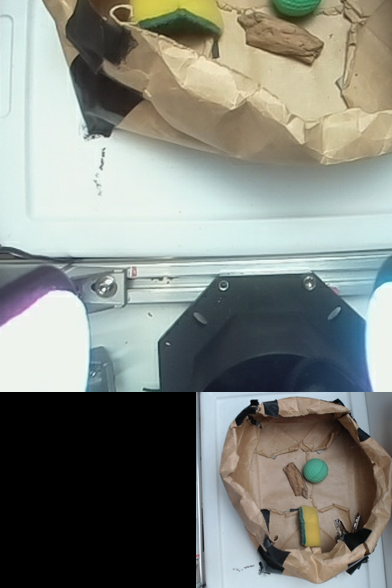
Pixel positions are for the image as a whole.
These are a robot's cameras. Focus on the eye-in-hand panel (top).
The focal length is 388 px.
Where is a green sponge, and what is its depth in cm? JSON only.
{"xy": [178, 6], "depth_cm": 26.1}
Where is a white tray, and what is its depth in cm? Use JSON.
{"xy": [247, 206], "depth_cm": 29.0}
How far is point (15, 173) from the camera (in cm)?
29.7
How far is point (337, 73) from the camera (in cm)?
29.7
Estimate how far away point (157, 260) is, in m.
0.291
